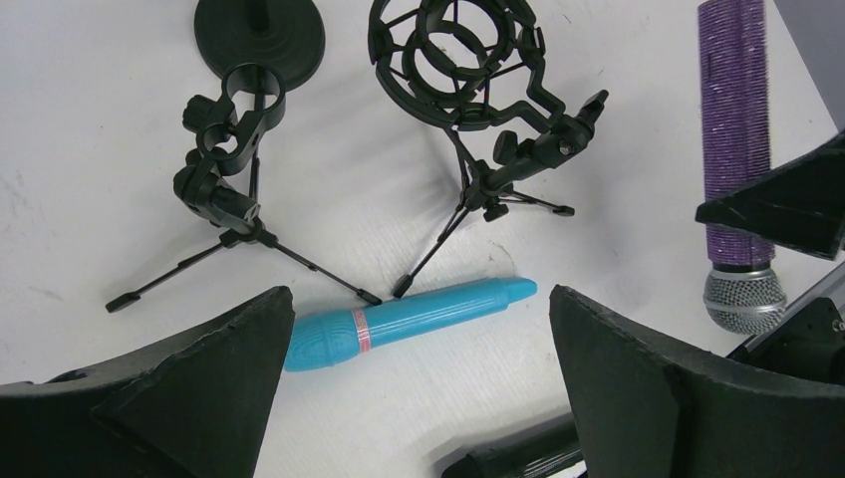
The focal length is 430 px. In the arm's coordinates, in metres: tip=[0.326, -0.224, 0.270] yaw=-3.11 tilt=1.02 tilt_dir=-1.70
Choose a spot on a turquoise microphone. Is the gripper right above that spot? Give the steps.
Turquoise microphone: at (339, 334)
Going straight down, the gripper lands at: (357, 295)
Error right in the picture: about -0.017 m
Error up in the picture: about -0.030 m
Picture right, in the arm's axes = (cos(yaw), sin(yaw)) = (cos(-3.11), sin(-3.11)) = (-1.000, -0.032)
Picture up, in the arm's axes = (-sin(yaw), cos(yaw)) = (0.032, -1.000)
Move = error right * picture right + error up * picture up = -0.017 * (-1.000, -0.032) + (-0.030) * (0.032, -1.000) = (0.016, 0.031) m
New position = tip + move = (0.326, -0.224) + (0.016, 0.031) = (0.342, -0.193) m
Length of the move = sqrt(0.016^2 + 0.031^2) = 0.035 m
Lined up (within 0.02 m)? 0.035 >= 0.02, so no
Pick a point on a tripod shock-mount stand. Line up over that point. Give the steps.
Tripod shock-mount stand: at (227, 208)
Going straight down, the gripper lands at: (357, 295)
Error right in the picture: about -0.075 m
Error up in the picture: about 0.038 m
Picture right, in the arm's axes = (cos(yaw), sin(yaw)) = (cos(-3.11), sin(-3.11)) = (-1.000, -0.032)
Picture up, in the arm's axes = (-sin(yaw), cos(yaw)) = (0.032, -1.000)
Move = error right * picture right + error up * picture up = -0.075 * (-1.000, -0.032) + 0.038 * (0.032, -1.000) = (0.076, -0.036) m
New position = tip + move = (0.326, -0.224) + (0.076, -0.036) = (0.402, -0.260) m
Length of the move = sqrt(0.076^2 + (-0.036)^2) = 0.084 m
Lined up before moving (within 0.02 m)? 0.084 >= 0.02, so no
